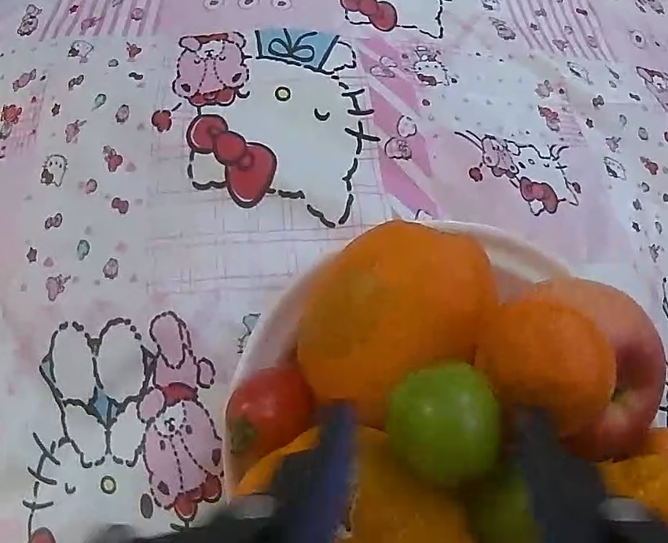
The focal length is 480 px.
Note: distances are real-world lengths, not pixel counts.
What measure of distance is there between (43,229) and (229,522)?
0.614 ft

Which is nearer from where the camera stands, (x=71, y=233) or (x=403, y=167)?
(x=71, y=233)

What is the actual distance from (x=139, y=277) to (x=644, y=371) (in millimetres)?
212

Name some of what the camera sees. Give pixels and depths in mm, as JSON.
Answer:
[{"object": "pink cartoon bedsheet", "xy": [118, 121], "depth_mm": 230}, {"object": "white round plate", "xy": [515, 253], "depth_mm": 217}, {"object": "small round green fruit", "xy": [445, 422], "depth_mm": 107}]

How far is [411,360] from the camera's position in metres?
0.146

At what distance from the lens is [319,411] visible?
162 mm

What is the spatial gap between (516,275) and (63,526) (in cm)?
23.4

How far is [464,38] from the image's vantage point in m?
0.294

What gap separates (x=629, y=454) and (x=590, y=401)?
6.1 cm

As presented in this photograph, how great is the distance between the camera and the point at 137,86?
241mm

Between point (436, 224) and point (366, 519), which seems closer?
point (366, 519)

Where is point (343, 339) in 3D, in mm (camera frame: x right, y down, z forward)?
(3, 22, 153)

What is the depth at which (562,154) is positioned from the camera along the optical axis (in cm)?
26.7

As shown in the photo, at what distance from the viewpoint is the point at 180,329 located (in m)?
0.201

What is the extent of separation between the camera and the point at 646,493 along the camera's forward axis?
11.5 cm

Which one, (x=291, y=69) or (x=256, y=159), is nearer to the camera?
(x=256, y=159)

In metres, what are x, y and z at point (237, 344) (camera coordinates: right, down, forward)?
(-0.042, 0.030, 0.202)

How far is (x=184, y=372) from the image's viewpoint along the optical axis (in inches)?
7.68
